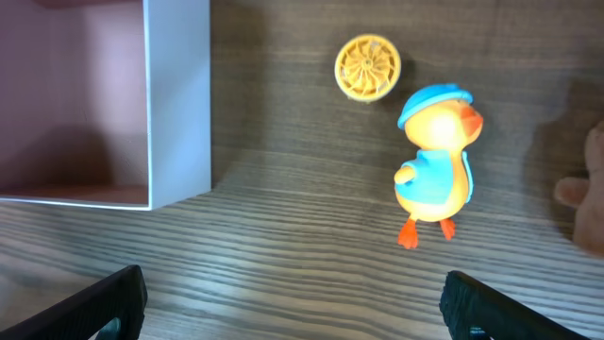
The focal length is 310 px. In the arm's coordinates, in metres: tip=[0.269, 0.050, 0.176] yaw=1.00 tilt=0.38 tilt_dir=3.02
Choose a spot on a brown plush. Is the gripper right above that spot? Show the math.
Brown plush: at (579, 192)
Going straight down, the gripper lands at: (336, 189)
Error right in the image: about 0.187 m
Error up in the image: about 0.006 m
Image right, in the arm's axes = (cos(yaw), sin(yaw)) = (cos(1.00), sin(1.00)) = (0.540, 0.841)
Image up, in the arm's axes = (-sin(yaw), cos(yaw)) = (-0.841, 0.540)
Move = error right * image right + error up * image up = 0.187 * (0.540, 0.841) + 0.006 * (-0.841, 0.540) = (0.096, 0.161) m
Target = tip + move = (0.269, 0.050) + (0.096, 0.161) = (0.365, 0.211) m
Distance to move = sqrt(0.096^2 + 0.161^2) = 0.187 m
Lined up (within 0.02 m)? 0.187 >= 0.02, so no
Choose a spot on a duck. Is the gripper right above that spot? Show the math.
Duck: at (441, 122)
Going straight down, the gripper lands at: (336, 189)
Error right in the image: about 0.076 m
Error up in the image: about 0.057 m
Image right, in the arm's axes = (cos(yaw), sin(yaw)) = (cos(1.00), sin(1.00)) = (0.540, 0.841)
Image up, in the arm's axes = (-sin(yaw), cos(yaw)) = (-0.841, 0.540)
Move = error right * image right + error up * image up = 0.076 * (0.540, 0.841) + 0.057 * (-0.841, 0.540) = (-0.007, 0.095) m
Target = tip + move = (0.269, 0.050) + (-0.007, 0.095) = (0.262, 0.145) m
Distance to move = sqrt((-0.007)^2 + 0.095^2) = 0.095 m
Lined up (within 0.02 m)? 0.095 >= 0.02, so no
